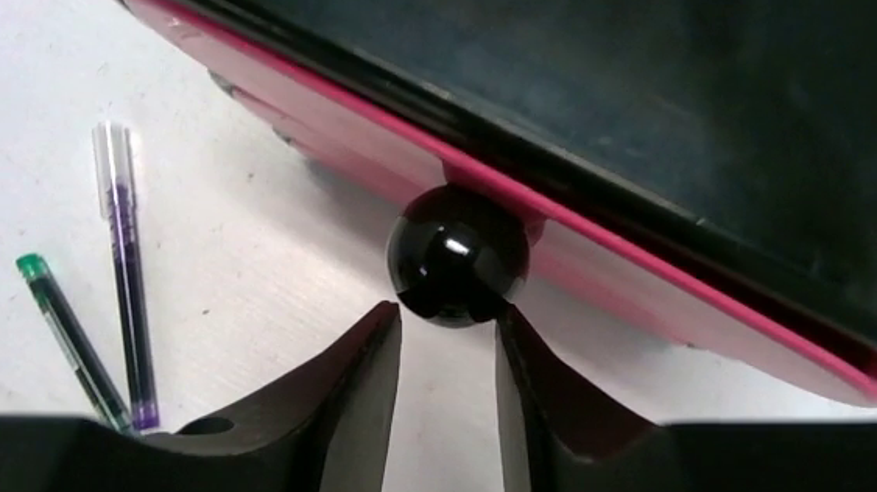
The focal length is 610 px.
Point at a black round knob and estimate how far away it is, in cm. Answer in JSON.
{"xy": [460, 249], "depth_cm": 12.2}
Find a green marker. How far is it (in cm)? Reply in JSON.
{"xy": [33, 268], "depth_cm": 27.7}
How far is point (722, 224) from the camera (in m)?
0.100
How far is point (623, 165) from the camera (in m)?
0.101
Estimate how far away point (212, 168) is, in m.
0.287
